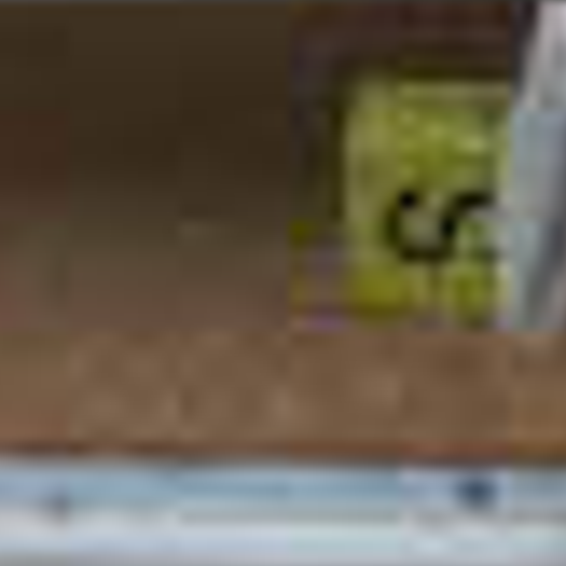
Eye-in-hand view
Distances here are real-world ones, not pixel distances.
[INFO] est. distance the spot at pixel (x=310, y=310) to the spot at pixel (x=227, y=255): 0.032 m
[INFO] the spot at pixel (x=241, y=117)/the yellow block at (x=434, y=200) farther from lens: The spot at pixel (x=241, y=117)
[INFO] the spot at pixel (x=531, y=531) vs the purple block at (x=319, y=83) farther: Not in this picture
[INFO] proximity winner the spot at pixel (x=75, y=545) vs the spot at pixel (x=34, y=6): The spot at pixel (x=75, y=545)
